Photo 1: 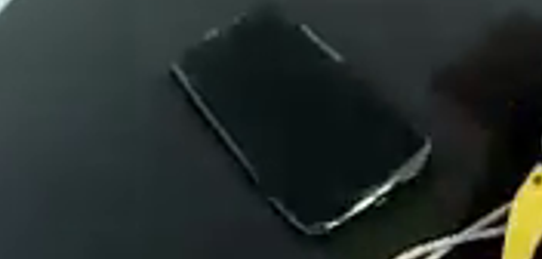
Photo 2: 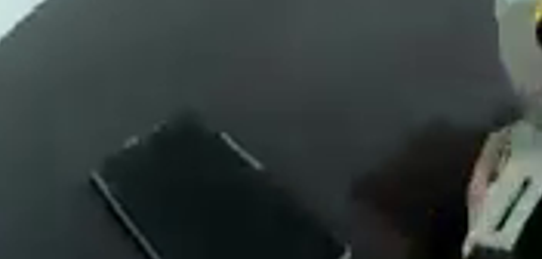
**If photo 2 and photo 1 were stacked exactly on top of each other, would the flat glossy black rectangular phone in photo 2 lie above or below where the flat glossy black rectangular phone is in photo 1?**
below

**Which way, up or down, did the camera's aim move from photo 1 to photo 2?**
up

